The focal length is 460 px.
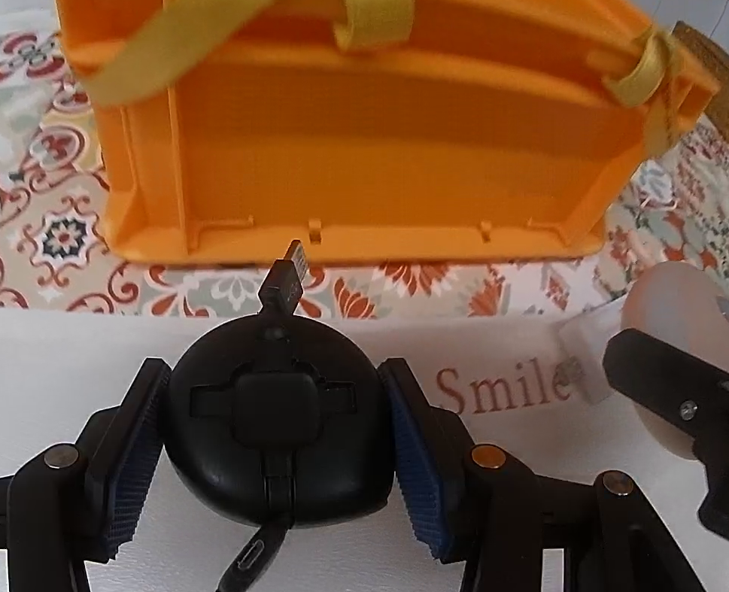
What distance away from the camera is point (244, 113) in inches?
5.93

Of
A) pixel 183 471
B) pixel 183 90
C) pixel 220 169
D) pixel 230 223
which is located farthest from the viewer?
pixel 230 223

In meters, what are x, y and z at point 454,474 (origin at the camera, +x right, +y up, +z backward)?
(0.017, -0.032, -0.079)

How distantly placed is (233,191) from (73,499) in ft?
0.489

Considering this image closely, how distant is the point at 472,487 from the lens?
0.256 ft

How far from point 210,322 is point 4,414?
10.4cm

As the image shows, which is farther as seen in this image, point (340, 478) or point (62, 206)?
point (62, 206)

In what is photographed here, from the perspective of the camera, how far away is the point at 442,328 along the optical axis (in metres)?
0.230

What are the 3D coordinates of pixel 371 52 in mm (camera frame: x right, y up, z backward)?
(5, 76, -131)

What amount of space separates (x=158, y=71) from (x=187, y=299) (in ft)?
0.376

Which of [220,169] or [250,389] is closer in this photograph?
[250,389]

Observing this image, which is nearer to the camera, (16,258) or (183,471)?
(183,471)

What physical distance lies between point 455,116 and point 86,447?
0.547ft

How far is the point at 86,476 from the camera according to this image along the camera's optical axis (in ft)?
0.218

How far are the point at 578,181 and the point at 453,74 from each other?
0.126 metres

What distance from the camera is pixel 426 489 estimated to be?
0.082 meters

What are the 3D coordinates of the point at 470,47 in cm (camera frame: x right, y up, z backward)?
(4.0, 8.3, -13.9)

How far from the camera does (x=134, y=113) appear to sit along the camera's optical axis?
0.139m

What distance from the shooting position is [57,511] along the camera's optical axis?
5.6 centimetres

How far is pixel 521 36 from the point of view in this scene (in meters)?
0.135

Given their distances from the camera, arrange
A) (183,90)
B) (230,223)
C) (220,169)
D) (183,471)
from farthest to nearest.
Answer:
(230,223), (220,169), (183,90), (183,471)

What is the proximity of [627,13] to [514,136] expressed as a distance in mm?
134

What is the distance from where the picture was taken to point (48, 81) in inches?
10.16
